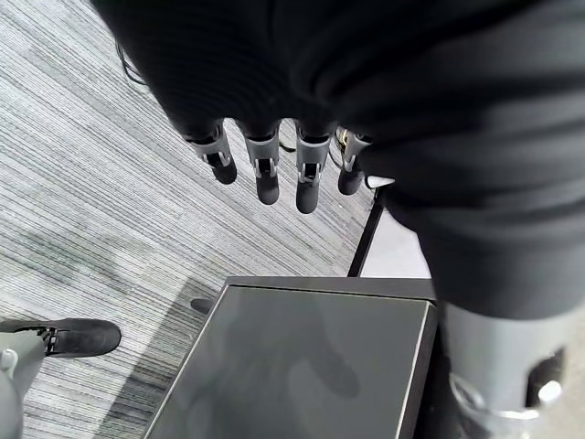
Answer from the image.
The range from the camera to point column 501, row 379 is 6.4 cm.
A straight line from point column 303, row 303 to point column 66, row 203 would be 50.4 cm long.
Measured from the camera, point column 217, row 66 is 6.4 cm away.
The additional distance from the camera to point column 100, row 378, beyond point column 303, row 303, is 25.6 cm.
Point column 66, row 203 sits 52.4 cm from the camera.
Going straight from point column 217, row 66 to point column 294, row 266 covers 77.9 cm.
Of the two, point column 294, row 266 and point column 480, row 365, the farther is point column 294, row 266.
